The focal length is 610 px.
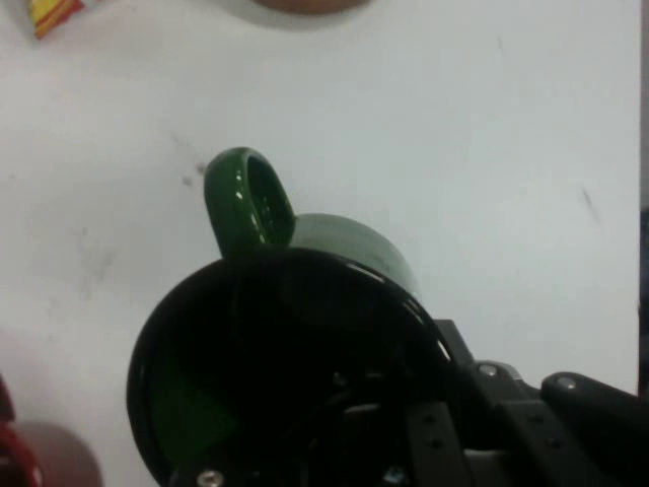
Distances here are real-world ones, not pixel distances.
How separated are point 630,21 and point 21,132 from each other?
0.404 metres

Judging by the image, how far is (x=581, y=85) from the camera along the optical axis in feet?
1.318

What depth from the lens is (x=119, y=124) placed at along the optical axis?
1.277 ft

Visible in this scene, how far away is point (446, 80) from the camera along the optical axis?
402 mm

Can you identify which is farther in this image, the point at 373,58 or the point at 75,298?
the point at 373,58

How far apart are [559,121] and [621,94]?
0.046 meters

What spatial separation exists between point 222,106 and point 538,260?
0.218 metres

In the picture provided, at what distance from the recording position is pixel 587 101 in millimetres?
398

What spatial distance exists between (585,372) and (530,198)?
107 millimetres

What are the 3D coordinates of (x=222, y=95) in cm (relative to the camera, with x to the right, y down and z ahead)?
(-6.6, -9.5, 39.6)

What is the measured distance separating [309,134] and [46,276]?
7.04 inches

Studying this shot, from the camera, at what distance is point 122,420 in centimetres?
33.8

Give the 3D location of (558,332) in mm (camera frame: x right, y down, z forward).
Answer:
(134, 51, 355)

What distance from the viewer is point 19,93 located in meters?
0.394

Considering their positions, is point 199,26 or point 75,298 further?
point 199,26

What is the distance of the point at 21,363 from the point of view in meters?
0.346

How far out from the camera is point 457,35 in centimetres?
41.2

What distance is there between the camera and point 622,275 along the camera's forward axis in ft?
1.198

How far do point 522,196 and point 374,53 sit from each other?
0.441 ft

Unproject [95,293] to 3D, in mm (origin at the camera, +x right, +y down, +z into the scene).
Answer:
(-133, 30, 358)
